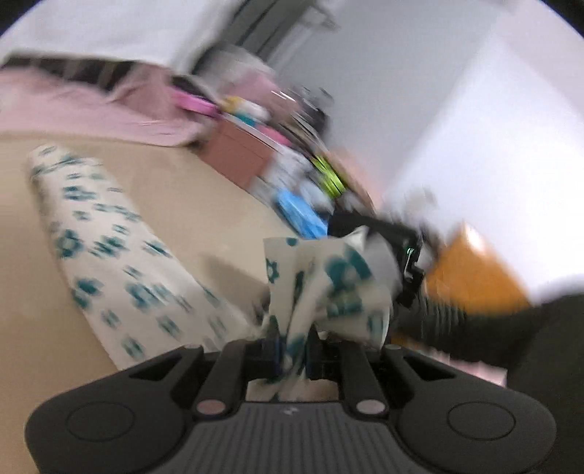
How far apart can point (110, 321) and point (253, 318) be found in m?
0.156

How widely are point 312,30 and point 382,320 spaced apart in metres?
1.568

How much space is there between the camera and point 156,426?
0.048 metres

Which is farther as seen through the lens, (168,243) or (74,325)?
(168,243)

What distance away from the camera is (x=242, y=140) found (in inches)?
24.87

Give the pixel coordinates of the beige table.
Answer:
(182, 190)

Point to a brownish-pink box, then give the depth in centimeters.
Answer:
(237, 153), 64.3 centimeters

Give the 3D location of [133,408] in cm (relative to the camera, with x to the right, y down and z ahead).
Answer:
(-3.9, 3.6, 5.2)

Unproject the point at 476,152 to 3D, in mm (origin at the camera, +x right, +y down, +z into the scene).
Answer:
(1035, -625, 1174)

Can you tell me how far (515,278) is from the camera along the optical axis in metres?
1.287

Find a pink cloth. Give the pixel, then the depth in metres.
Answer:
[91,109], 0.471 metres

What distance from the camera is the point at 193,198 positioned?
455mm

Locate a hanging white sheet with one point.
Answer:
[109, 28]

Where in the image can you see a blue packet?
(302, 218)

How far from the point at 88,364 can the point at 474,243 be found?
1775 mm

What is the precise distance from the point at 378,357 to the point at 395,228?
16.1 cm

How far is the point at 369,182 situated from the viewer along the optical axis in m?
1.089

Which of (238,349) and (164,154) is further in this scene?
(164,154)

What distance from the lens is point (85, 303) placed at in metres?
0.172

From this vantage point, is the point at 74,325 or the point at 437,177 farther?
the point at 437,177

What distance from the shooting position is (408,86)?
3.309 feet

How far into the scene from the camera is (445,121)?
108.0cm
